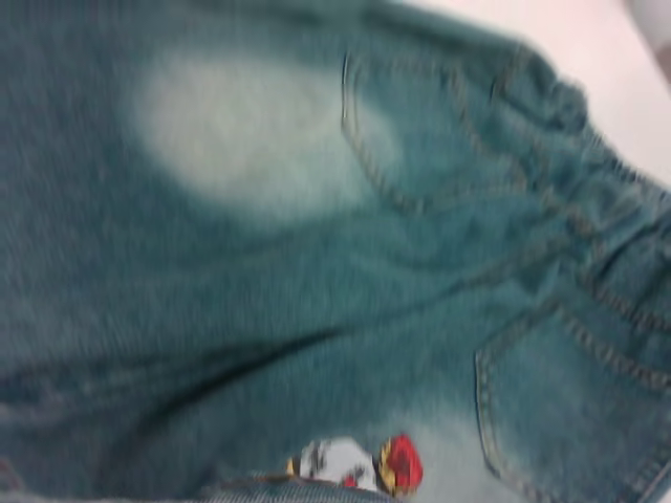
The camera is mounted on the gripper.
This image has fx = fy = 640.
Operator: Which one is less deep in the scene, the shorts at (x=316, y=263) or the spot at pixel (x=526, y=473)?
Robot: The shorts at (x=316, y=263)
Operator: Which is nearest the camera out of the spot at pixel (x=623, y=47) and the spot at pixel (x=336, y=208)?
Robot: The spot at pixel (x=336, y=208)
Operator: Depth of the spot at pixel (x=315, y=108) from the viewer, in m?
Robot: Roughly 0.364 metres
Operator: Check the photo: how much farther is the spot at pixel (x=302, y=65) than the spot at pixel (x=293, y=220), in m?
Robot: Roughly 0.053 metres
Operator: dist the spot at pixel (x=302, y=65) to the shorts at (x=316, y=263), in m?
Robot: Roughly 0.147 metres
